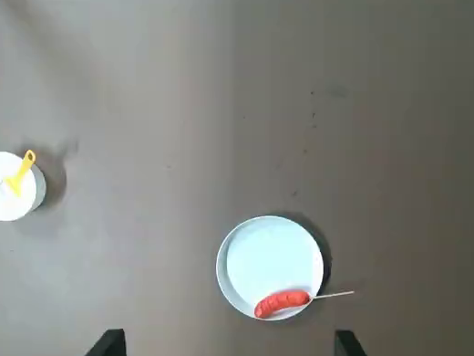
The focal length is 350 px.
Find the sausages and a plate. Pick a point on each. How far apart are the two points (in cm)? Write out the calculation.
Sausages: at (282, 302), depth: about 60.4 cm
Plate: at (269, 258), depth: about 62.0 cm
Gap in the image plane: about 7.6 cm
Depth gap = 62.0 - 60.4 = 1.6 cm
Total distance = sqrt(gap in the image plane^2 + depth gap^2) = sqrt(7.6^2 + 1.6^2) = 7.8 cm
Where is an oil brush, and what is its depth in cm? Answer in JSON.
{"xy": [20, 173], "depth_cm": 60.4}
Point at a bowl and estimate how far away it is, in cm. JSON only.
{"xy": [0, 192], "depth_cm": 62.2}
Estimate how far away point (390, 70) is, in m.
0.578
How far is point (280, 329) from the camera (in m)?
0.635
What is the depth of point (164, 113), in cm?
61.5
